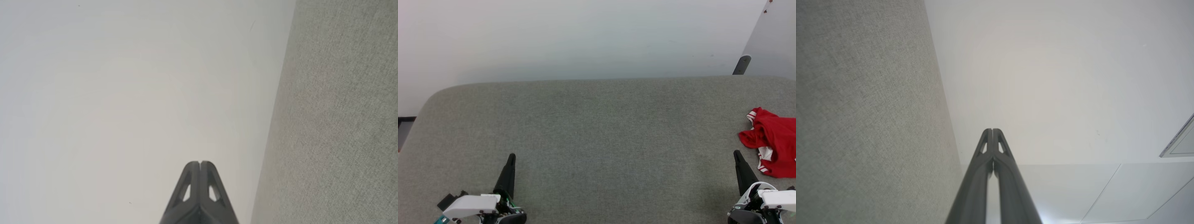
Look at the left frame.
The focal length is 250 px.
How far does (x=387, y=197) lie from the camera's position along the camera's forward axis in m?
0.146

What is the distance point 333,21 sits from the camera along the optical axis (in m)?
0.217

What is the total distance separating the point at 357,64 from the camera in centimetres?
18.2

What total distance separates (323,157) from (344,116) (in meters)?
0.042

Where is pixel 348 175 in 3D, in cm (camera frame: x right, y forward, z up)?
(10.9, 17.9, -4.6)

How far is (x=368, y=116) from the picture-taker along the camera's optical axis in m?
0.167

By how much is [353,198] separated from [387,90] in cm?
7.7

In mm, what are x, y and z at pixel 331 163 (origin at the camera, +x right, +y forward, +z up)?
(106, 199, -41)

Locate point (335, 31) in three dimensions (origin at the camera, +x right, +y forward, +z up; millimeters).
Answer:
(110, 212, 65)

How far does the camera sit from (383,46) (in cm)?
16.1

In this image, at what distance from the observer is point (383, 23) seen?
0.541 feet

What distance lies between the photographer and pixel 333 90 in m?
0.205

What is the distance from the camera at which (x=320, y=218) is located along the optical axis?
0.207 m

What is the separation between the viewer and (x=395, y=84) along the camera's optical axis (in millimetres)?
149
